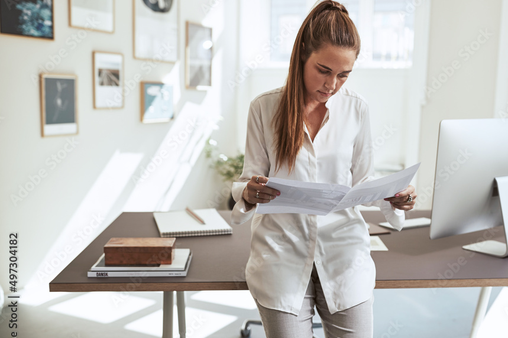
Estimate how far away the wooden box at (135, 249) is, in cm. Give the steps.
Endpoints: (103, 251), (173, 251)
Physical size ≈ 21.2 cm
Size in the image = 173 - 103 = 70 px
Focal length ≈ 500 px
Distance = focal length · physical size / size in the image = 500 · 21.2 / 70 = 151.4 cm
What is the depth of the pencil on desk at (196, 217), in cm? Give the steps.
Endpoints: (185, 207), (205, 224)
Physical size ≈ 10.6 cm
Size in the image = √((205 - 185)² + (224 - 207)²) = 26 px
Distance = focal length · physical size / size in the image = 500 · 10.6 / 26 = 203.8 cm
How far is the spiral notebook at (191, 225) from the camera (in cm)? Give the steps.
Endpoints: (156, 225), (225, 220)
Physical size ≈ 27.4 cm
Size in the image = √((225 - 156)² + (225 - 220)²) = 69 px
Distance = focal length · physical size / size in the image = 500 · 27.4 / 69 = 198.6 cm
